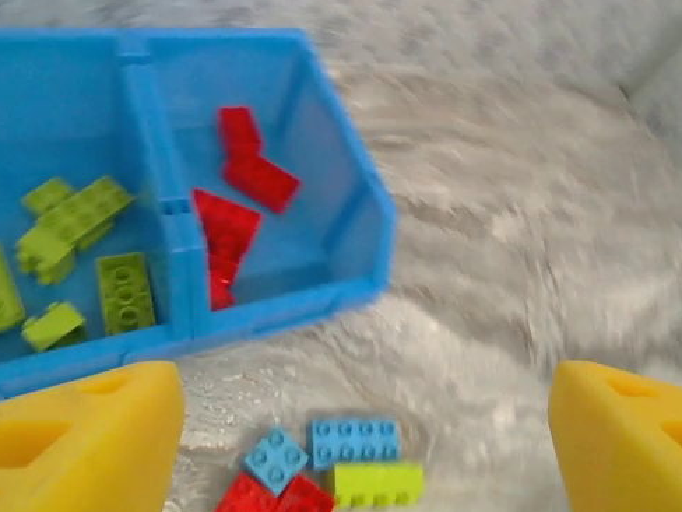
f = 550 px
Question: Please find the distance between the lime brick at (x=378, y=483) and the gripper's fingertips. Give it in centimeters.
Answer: The fingertips are 31.7 centimeters from the lime brick at (x=378, y=483).

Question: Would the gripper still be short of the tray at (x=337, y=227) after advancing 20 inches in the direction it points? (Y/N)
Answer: N.

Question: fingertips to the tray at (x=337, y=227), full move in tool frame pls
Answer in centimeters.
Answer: Measured from the fingertips in the end effector's frame, the tray at (x=337, y=227) lies 2.2 centimeters left, 16.2 centimeters down and 33.8 centimeters forward.

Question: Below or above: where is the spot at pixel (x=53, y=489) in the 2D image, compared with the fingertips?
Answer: In the 2D image, the spot at pixel (x=53, y=489) is below the fingertips.

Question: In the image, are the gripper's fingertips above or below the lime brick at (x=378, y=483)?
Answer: In the image, the gripper's fingertips are above the lime brick at (x=378, y=483).

